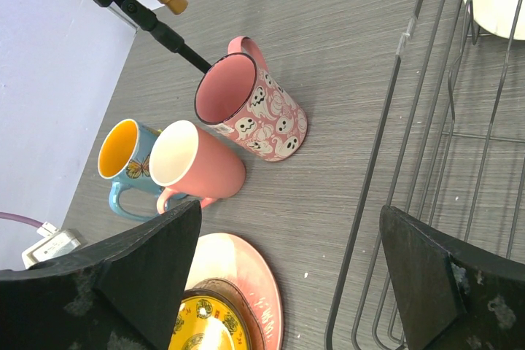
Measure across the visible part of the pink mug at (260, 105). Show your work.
Actual size ≈ 13.5 cm
Edges: (211, 68), (303, 139)
Size in pixels = √((303 - 211)² + (139 - 68)²) = 116 px
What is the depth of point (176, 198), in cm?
42.9
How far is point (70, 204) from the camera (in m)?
0.66
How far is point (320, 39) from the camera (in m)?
0.45
